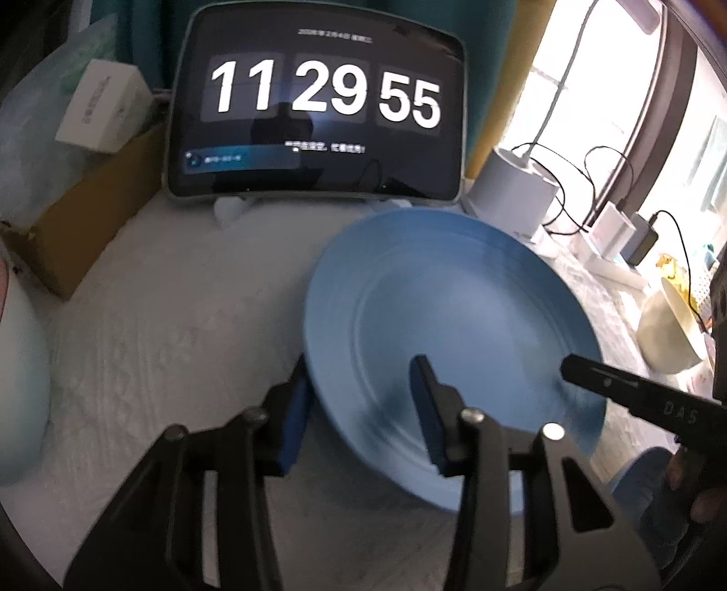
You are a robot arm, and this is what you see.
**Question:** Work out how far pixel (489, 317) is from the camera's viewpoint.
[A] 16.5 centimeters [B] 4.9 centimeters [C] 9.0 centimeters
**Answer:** [A]

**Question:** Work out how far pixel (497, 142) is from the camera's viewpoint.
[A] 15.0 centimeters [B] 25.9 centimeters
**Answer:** [B]

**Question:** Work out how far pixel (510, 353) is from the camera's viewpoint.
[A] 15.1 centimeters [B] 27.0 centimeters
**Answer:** [A]

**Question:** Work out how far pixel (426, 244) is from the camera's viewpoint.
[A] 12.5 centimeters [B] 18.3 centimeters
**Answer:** [B]

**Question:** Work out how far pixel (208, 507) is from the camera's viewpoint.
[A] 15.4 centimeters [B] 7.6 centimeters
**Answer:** [B]

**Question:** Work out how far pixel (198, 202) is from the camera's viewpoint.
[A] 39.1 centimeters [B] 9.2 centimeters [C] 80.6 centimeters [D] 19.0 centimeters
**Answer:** [D]

